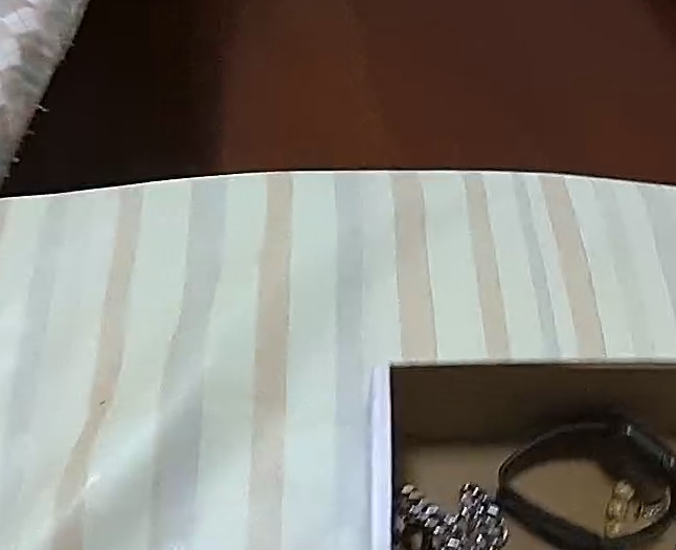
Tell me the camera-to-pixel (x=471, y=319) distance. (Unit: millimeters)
289mm.
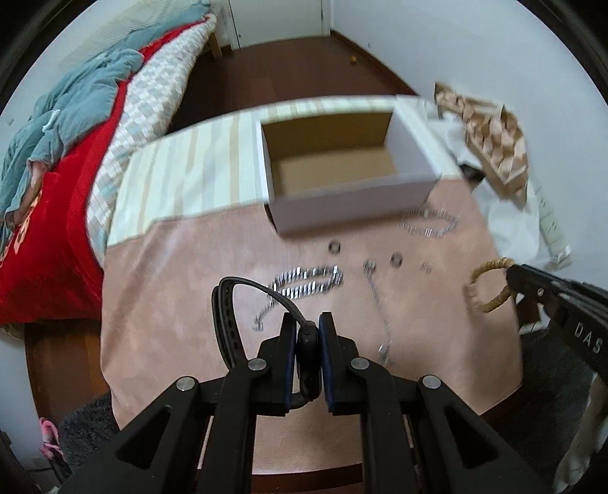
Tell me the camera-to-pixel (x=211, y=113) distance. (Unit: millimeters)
1021mm.
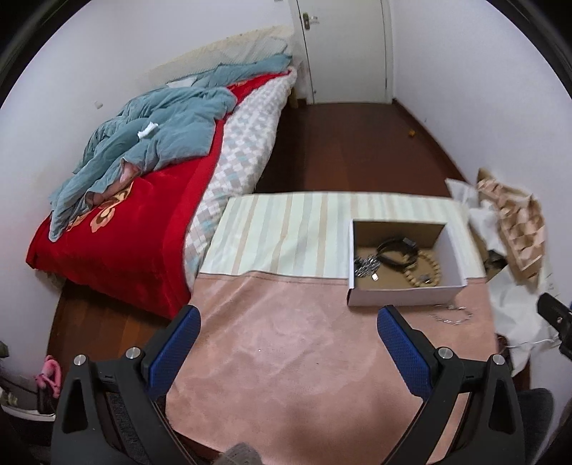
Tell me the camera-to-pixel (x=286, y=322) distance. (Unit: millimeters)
327mm.
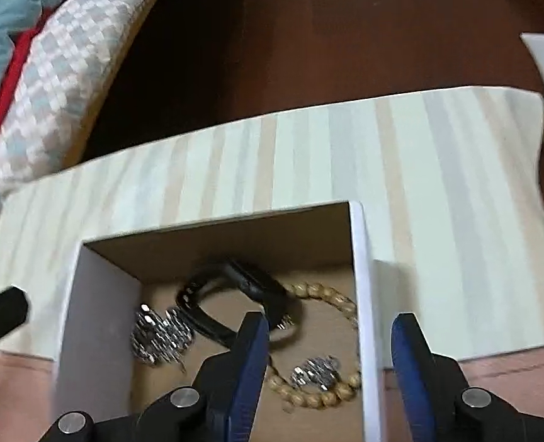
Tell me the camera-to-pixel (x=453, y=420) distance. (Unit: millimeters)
67mm.
